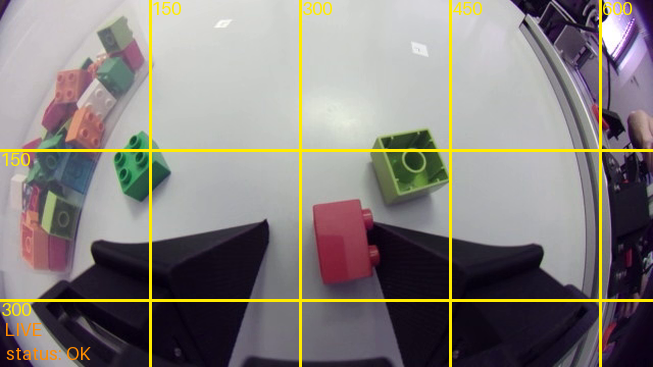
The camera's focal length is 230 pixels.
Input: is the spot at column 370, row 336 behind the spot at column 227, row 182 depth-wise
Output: nope
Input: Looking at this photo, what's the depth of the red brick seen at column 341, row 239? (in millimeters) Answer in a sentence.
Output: The range from the camera to the red brick seen at column 341, row 239 is 84 mm.
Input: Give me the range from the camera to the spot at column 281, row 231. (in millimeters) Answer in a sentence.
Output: Measured from the camera, the spot at column 281, row 231 is 115 mm away.
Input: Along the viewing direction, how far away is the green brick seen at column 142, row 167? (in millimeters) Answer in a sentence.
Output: The green brick seen at column 142, row 167 is at a depth of 109 mm.
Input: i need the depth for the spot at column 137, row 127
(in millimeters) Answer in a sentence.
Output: The image puts the spot at column 137, row 127 at a depth of 143 mm.
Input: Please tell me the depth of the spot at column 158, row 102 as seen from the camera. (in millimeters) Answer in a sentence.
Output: The distance between the lens and the spot at column 158, row 102 is 152 mm.
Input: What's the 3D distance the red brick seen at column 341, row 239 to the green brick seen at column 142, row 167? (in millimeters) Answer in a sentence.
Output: From the red brick seen at column 341, row 239 to the green brick seen at column 142, row 167 it is 119 mm.
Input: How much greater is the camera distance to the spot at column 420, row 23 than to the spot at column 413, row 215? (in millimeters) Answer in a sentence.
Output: Depth-wise, the spot at column 420, row 23 exceeds the spot at column 413, row 215 by 77 mm.
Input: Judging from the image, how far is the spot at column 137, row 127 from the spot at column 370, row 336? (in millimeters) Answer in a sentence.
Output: A string stretched from the spot at column 137, row 127 to the spot at column 370, row 336 would measure 213 mm.
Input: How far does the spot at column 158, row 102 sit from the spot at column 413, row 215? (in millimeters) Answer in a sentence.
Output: From the spot at column 413, row 215 to the spot at column 158, row 102 it is 204 mm.
